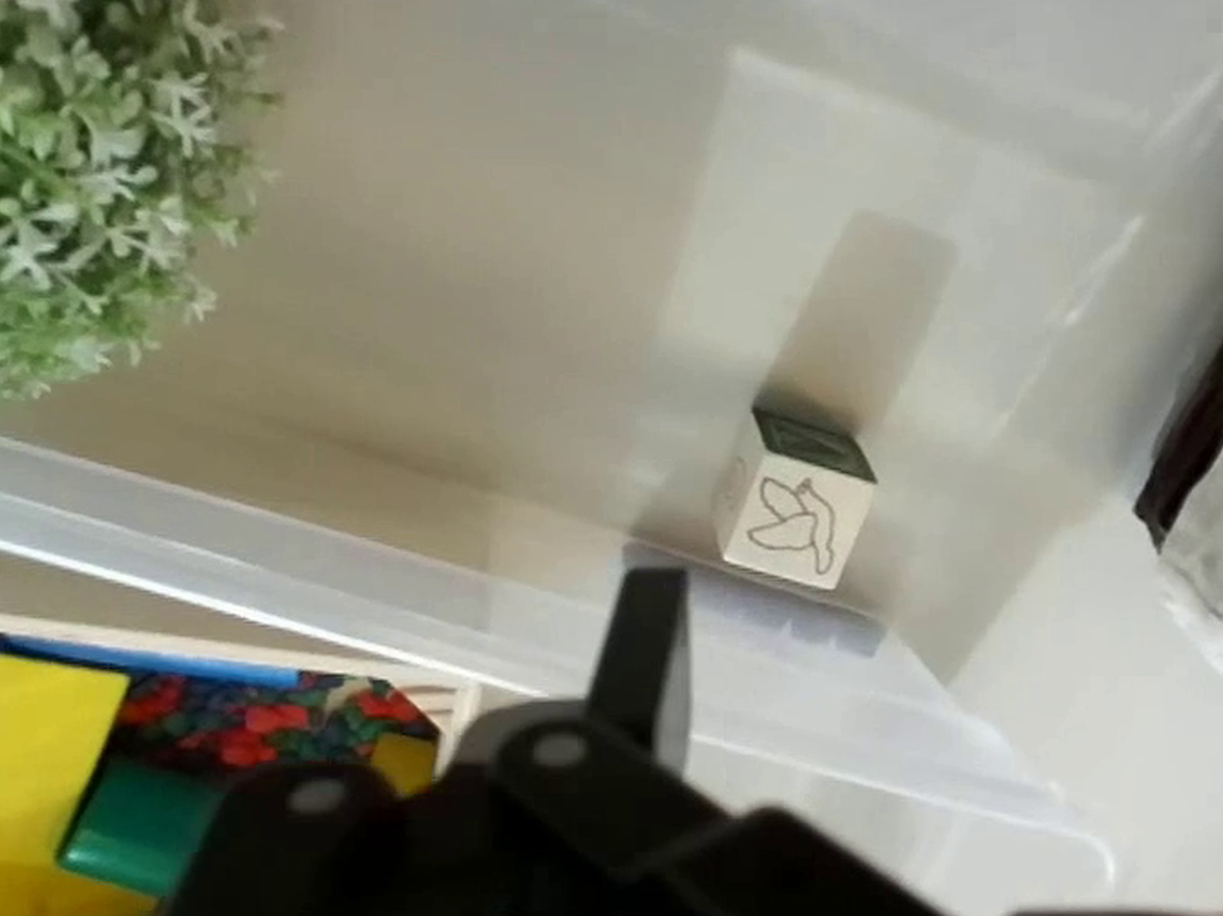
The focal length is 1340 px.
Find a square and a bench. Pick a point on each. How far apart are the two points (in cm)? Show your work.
Square: at (796, 512), depth ≈ 32.6 cm
Bench: at (454, 192), depth ≈ 31.0 cm
Offset in the image plane ≈ 10.9 cm
Depth offset = 32.6 − 31.0 = 1.6 cm
Straight-line distance = √(offset in the image plane² + depth offset²) = √(10.9² + 1.6²) = 11.0 cm
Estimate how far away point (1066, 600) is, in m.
0.39
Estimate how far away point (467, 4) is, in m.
0.29
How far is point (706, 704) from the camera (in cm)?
25.0
